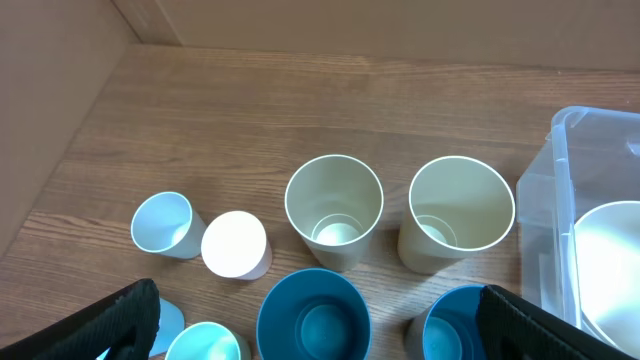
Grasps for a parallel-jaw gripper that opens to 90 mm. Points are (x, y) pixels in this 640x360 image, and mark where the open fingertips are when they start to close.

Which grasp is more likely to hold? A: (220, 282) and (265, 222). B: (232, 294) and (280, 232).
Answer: A

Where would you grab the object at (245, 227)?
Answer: [[215, 280], [265, 221]]

